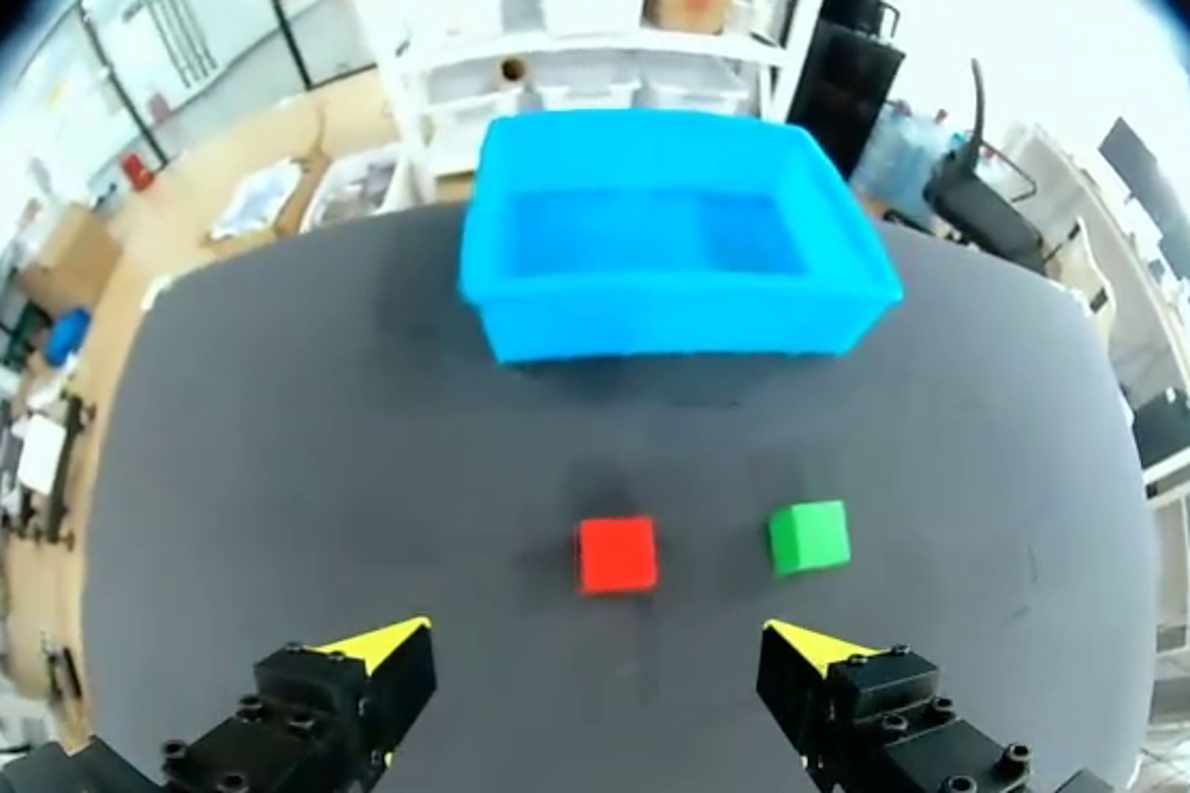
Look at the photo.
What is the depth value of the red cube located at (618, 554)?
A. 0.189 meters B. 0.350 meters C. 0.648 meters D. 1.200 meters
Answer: A.
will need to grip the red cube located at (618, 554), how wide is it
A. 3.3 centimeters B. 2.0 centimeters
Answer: A.
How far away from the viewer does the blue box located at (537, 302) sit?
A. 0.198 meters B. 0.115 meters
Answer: A.
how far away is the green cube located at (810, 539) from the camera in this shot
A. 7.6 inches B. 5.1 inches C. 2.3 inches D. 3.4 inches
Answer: A.
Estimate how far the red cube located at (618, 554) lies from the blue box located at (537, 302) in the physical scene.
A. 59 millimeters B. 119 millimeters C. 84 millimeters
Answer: B.
